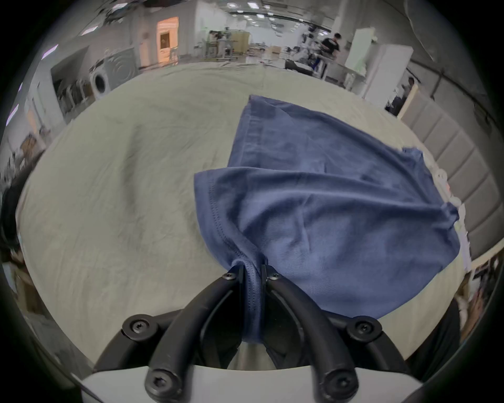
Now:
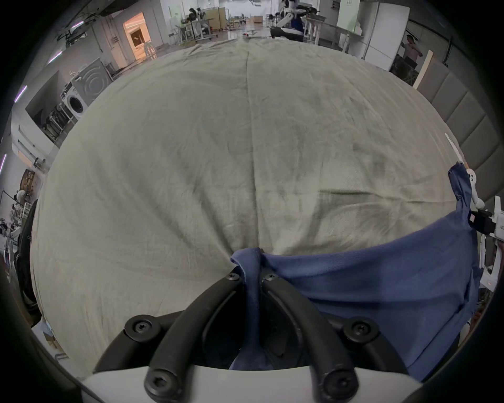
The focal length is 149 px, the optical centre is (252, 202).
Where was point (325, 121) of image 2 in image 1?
[311, 109]
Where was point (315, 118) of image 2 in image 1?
[305, 107]
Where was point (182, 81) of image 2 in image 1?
[225, 79]
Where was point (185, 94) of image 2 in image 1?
[231, 85]
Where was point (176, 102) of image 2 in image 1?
[225, 87]
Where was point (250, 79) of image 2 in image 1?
[271, 87]
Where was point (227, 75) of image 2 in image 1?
[257, 83]
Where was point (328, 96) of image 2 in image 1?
[316, 102]
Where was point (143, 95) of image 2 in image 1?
[195, 80]
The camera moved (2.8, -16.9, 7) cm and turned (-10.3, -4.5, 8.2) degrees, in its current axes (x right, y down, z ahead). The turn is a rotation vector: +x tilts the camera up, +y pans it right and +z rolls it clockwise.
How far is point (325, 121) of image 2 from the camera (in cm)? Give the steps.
Match in image 1: (311, 109)
Lens distortion: too large to triangulate
Depth ≈ 15.0 cm
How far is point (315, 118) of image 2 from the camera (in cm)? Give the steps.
Match in image 1: (305, 107)
Lens distortion: too large to triangulate
Depth ≈ 15.0 cm
